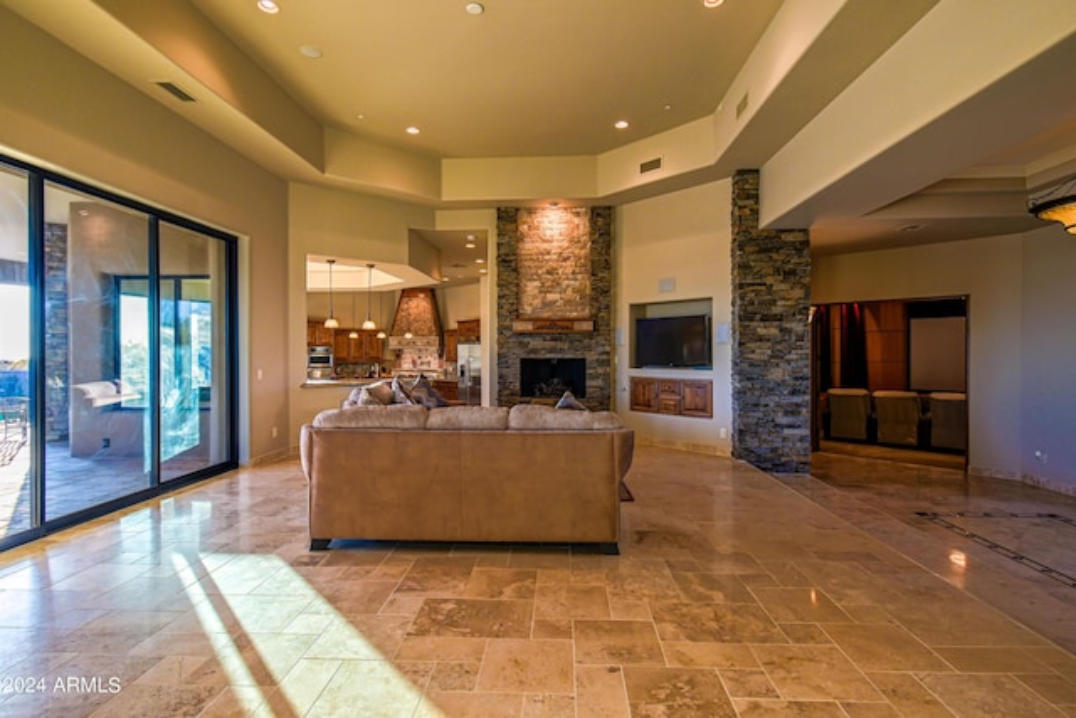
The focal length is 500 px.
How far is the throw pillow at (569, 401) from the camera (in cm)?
414.3
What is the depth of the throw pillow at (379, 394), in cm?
480.9
